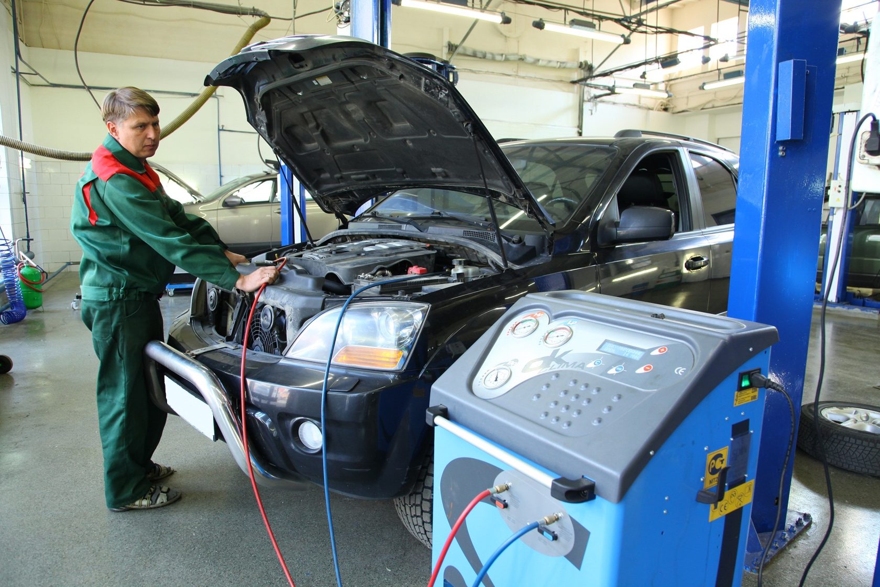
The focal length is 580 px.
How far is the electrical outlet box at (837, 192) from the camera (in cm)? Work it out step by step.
Opposite edges: (837, 179), (836, 208)
True span ≈ 27.8 cm
Apparent span = √((837 - 836)² + (208 - 179)²) = 29 px
Distance from the camera = focal length × true span / apparent span = 580 × 27.8 / 29 = 556.0 cm
